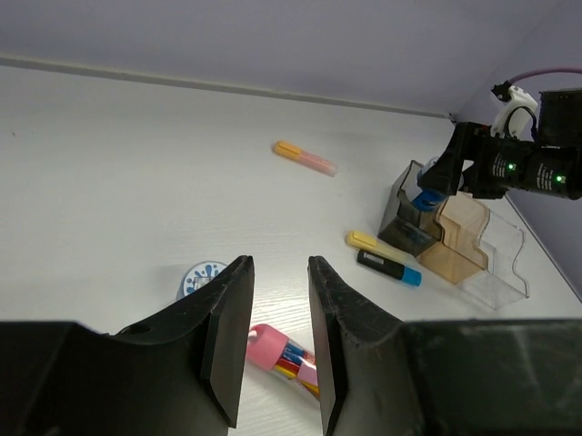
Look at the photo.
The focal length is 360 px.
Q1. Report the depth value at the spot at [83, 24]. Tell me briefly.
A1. 0.531 m, roughly.

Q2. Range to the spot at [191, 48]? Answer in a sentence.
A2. The camera is 0.612 m from the spot at [191, 48].

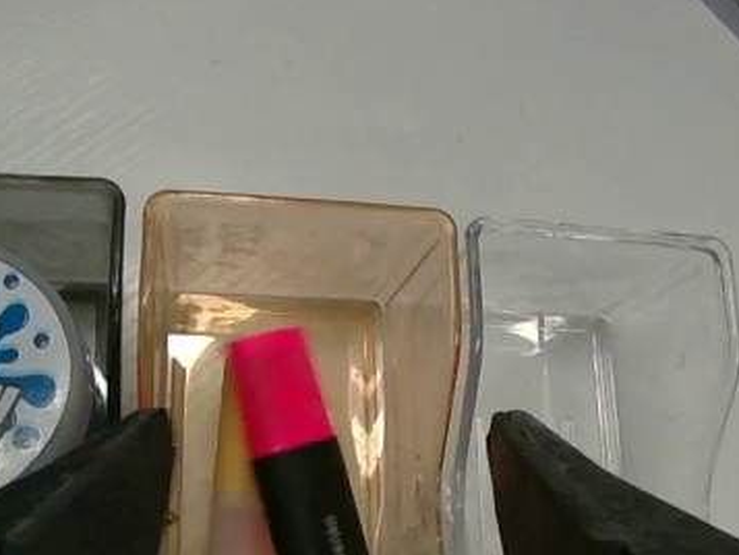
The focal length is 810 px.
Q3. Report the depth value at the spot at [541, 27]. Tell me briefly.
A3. 0.327 m, roughly.

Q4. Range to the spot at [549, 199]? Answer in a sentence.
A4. The camera is 0.301 m from the spot at [549, 199].

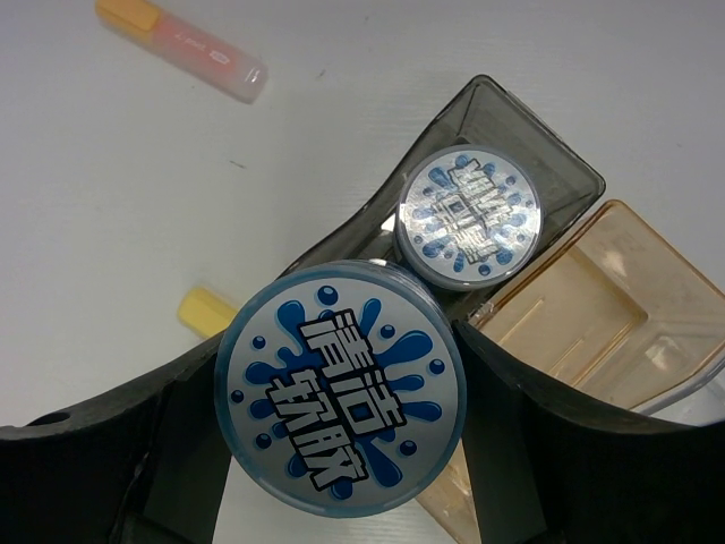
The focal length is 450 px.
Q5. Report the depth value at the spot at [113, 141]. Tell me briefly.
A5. 0.279 m, roughly.

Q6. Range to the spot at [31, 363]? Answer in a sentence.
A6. The camera is 0.270 m from the spot at [31, 363].

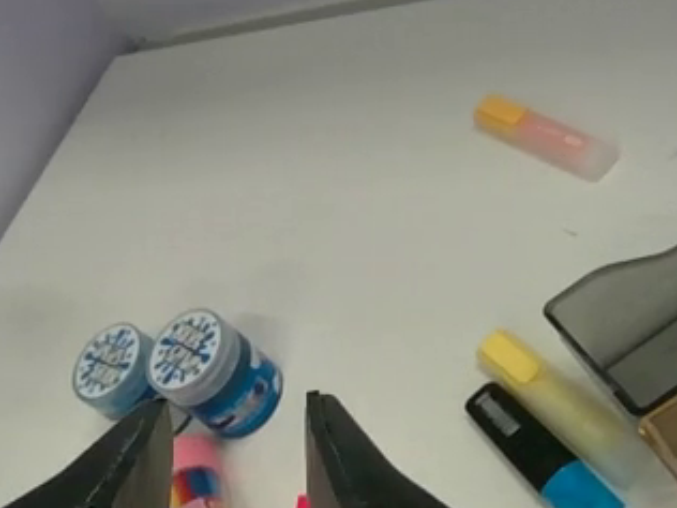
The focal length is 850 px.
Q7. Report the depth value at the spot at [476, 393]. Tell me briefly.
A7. 0.479 m, roughly.

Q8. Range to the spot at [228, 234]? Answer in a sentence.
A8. The camera is 0.690 m from the spot at [228, 234].

